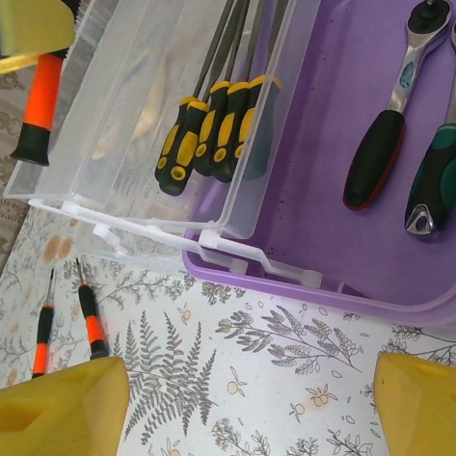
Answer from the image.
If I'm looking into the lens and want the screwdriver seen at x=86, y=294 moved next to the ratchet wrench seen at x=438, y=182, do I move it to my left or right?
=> left
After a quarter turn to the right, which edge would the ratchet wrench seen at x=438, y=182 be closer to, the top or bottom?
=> bottom
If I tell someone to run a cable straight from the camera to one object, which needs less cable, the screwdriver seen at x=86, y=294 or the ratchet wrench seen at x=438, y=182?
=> the ratchet wrench
